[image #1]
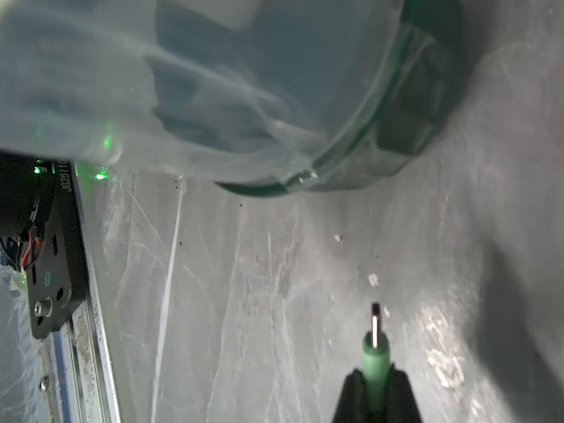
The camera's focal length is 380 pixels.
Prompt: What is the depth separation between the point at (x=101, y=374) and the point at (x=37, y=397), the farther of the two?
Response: Behind the point at (x=101, y=374), at a greater camera distance, sits the point at (x=37, y=397), by 0.066 meters.

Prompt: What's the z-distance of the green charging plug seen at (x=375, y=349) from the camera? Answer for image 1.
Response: The green charging plug seen at (x=375, y=349) appears at a camera distance of 0.089 meters.

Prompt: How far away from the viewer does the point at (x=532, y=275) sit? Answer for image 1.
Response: The camera sees the point at (x=532, y=275) at a depth of 0.097 meters.

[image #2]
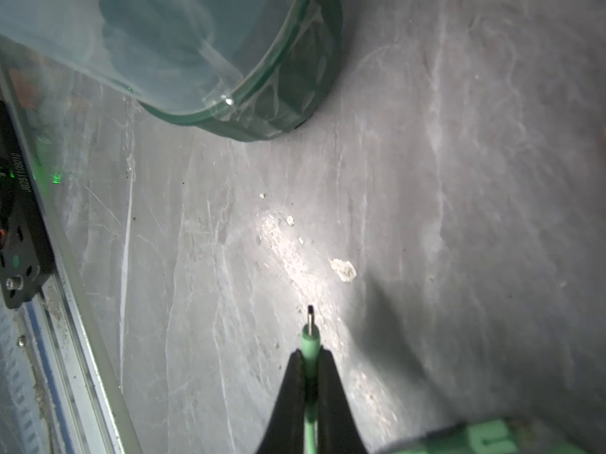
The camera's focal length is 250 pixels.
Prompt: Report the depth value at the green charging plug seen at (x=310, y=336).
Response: The camera sees the green charging plug seen at (x=310, y=336) at a depth of 0.089 meters.

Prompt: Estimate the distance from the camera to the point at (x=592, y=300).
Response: The distance between the lens and the point at (x=592, y=300) is 0.085 meters.

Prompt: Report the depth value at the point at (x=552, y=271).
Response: From the lens, the point at (x=552, y=271) is about 0.090 meters away.

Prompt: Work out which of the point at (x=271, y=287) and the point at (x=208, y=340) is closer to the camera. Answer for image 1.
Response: Between the point at (x=271, y=287) and the point at (x=208, y=340), the one more in the foreground is the point at (x=271, y=287).

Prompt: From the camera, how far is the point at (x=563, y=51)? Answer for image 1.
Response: The point at (x=563, y=51) lies at roughly 0.091 meters from the camera.

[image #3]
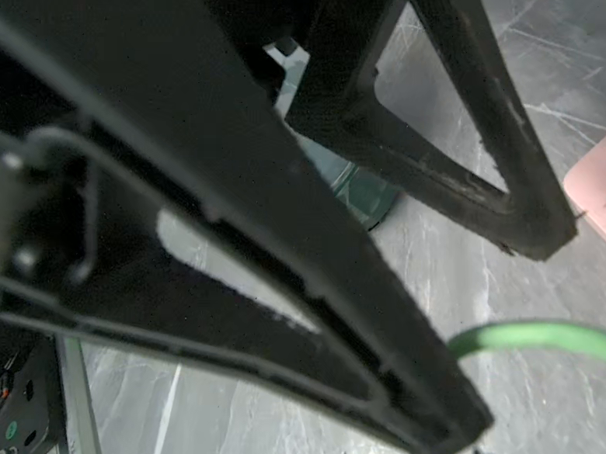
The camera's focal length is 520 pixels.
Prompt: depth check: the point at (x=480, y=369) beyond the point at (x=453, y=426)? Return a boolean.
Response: True

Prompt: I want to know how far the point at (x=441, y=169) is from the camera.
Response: Seen from the camera, the point at (x=441, y=169) lies at a depth of 0.129 meters.

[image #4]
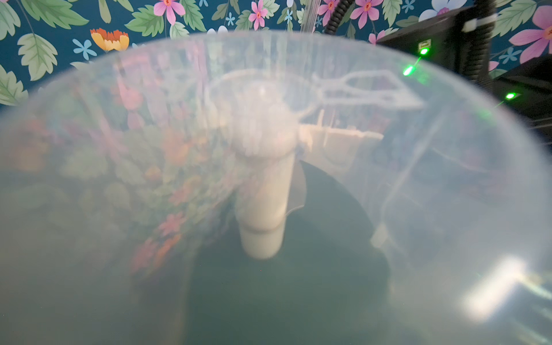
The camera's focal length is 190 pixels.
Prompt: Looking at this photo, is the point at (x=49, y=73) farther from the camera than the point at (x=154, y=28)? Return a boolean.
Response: False

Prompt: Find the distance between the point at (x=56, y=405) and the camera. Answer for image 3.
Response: The point at (x=56, y=405) appears at a camera distance of 0.413 meters.

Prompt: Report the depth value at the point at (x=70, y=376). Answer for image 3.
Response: The distance between the lens and the point at (x=70, y=376) is 0.424 meters.

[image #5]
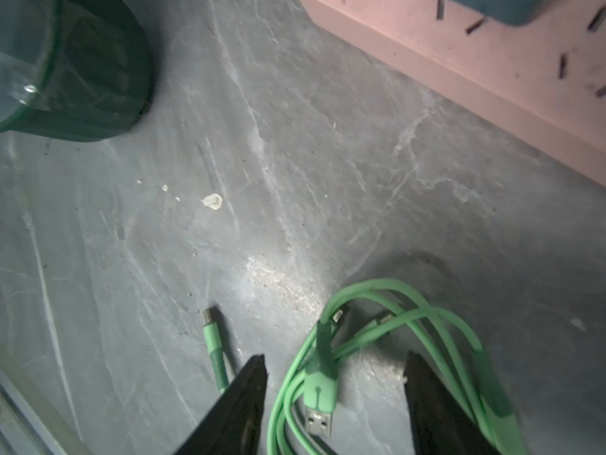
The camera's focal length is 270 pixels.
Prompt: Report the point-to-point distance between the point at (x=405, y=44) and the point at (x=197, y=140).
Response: A straight line from the point at (x=405, y=44) to the point at (x=197, y=140) would be 0.120 meters long.

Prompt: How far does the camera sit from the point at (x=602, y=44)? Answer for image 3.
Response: The camera is separated from the point at (x=602, y=44) by 0.245 meters.

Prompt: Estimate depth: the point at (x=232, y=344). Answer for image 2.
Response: In camera coordinates, the point at (x=232, y=344) has a depth of 0.145 meters.

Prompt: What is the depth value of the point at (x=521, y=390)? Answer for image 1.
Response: The point at (x=521, y=390) sits 0.100 meters from the camera.

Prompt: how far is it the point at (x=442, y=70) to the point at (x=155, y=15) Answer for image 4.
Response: Taking depth into account, the point at (x=442, y=70) and the point at (x=155, y=15) are 0.510 meters apart.

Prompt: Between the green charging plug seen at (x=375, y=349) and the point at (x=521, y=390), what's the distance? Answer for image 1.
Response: The distance from the green charging plug seen at (x=375, y=349) to the point at (x=521, y=390) is 0.049 meters.

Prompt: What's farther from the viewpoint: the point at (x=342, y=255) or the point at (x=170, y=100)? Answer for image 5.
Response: Of the point at (x=342, y=255) and the point at (x=170, y=100), the more distant from the viewpoint is the point at (x=170, y=100).

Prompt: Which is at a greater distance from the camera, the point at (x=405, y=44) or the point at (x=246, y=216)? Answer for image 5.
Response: For the point at (x=405, y=44) versus the point at (x=246, y=216), the deeper object is the point at (x=246, y=216).

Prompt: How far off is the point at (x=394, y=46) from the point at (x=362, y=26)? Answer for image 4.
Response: The vector from the point at (x=362, y=26) to the point at (x=394, y=46) has a length of 0.562 meters.

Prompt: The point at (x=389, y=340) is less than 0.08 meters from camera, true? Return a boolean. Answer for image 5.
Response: False

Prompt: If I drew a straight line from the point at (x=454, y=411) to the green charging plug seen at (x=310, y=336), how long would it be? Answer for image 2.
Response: The point at (x=454, y=411) and the green charging plug seen at (x=310, y=336) sit about 0.067 meters from each other.

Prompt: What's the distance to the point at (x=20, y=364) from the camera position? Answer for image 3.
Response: The camera depth at the point at (x=20, y=364) is 0.451 meters.

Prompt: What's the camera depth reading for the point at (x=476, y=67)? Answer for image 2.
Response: Seen from the camera, the point at (x=476, y=67) lies at a depth of 0.098 meters.

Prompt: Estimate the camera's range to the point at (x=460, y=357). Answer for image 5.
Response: The distance between the lens and the point at (x=460, y=357) is 0.105 meters.

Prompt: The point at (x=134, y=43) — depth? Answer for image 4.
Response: In camera coordinates, the point at (x=134, y=43) has a depth of 0.406 meters.

